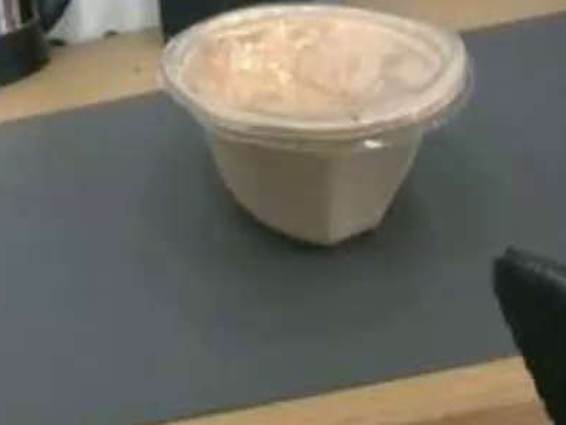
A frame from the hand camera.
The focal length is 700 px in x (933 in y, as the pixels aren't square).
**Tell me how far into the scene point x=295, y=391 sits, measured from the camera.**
Along the camera's viewing axis, point x=295, y=391 is 276 millimetres out.

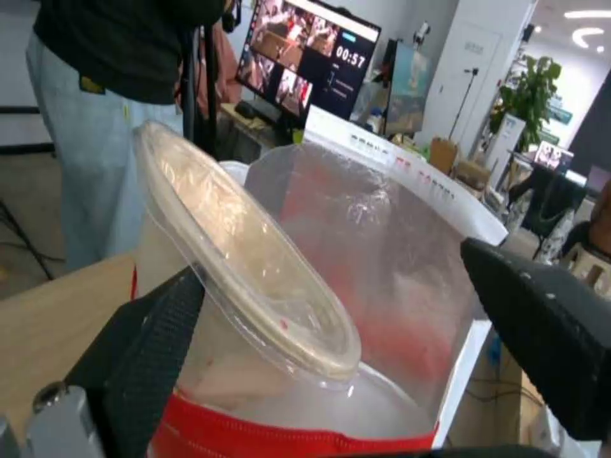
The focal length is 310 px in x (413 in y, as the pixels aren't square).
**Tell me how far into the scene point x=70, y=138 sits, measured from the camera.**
Along the camera's viewing axis, point x=70, y=138 is 683 millimetres out.

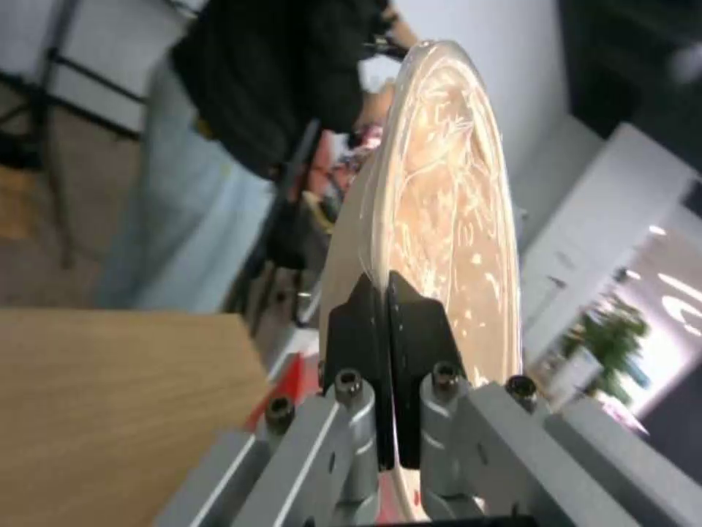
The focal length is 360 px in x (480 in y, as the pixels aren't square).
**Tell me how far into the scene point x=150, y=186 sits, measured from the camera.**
Along the camera's viewing axis, point x=150, y=186 is 800 millimetres out.

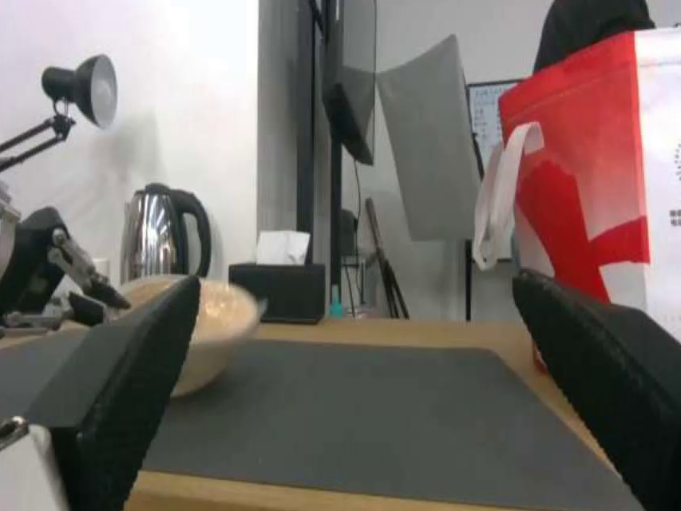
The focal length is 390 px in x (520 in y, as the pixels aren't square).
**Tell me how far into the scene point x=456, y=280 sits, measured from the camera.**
Along the camera's viewing axis, point x=456, y=280 is 2903 millimetres out.

